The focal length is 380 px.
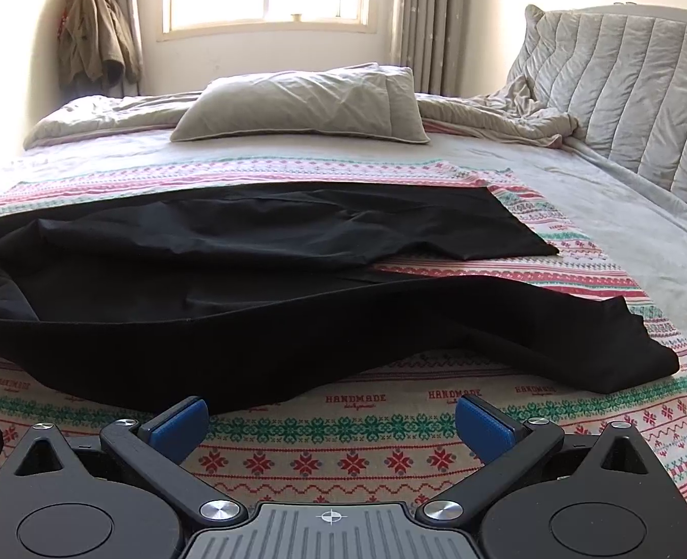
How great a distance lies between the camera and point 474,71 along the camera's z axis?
6.958 ft

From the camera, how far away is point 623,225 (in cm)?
59.1

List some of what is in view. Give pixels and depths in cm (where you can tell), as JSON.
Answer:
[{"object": "padded headboard", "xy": [638, 102]}, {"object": "pants", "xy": [240, 291], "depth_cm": 32.5}, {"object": "grey pillow", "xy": [302, 105], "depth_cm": 87.1}]

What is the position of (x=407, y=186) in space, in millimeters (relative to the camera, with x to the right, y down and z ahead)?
(103, -151, 595)

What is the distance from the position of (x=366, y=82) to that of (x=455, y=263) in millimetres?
714

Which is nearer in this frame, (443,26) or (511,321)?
(511,321)

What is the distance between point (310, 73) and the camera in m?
0.969

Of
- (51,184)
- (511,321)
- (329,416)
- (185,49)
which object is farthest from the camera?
(185,49)

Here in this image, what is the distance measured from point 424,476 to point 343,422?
6.1 cm

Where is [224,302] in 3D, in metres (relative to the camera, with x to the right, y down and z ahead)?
(-0.099, 0.019, 0.304)

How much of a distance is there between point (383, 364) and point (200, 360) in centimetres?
12.4

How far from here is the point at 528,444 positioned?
0.075 meters

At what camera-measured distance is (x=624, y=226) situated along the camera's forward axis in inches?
23.06

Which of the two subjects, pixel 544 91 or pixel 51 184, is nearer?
pixel 51 184

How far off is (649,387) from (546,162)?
841 millimetres

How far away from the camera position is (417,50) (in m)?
2.134

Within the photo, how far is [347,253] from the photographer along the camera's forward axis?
14.92 inches

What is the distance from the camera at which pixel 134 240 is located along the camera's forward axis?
13.64 inches
